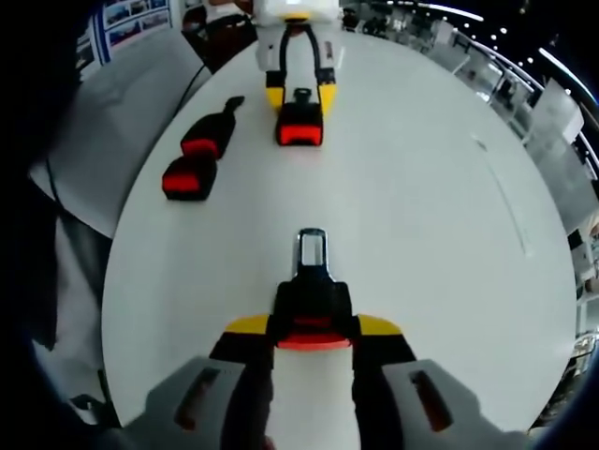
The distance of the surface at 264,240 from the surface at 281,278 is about 3 centimetres.
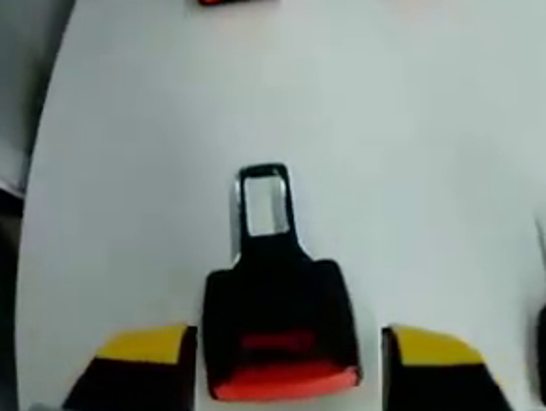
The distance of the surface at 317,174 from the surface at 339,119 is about 3 centimetres.
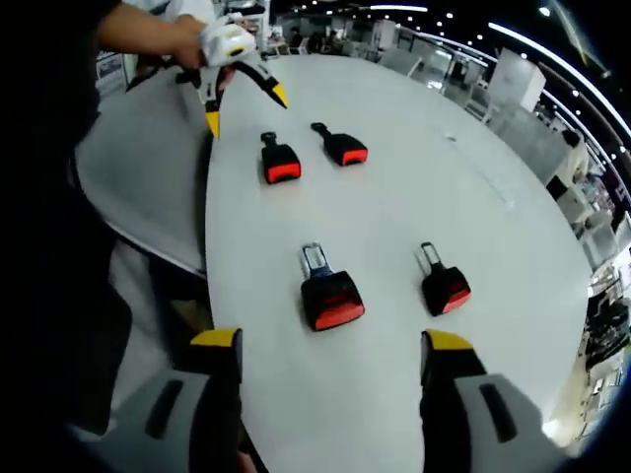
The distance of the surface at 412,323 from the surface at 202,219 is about 29 centimetres.
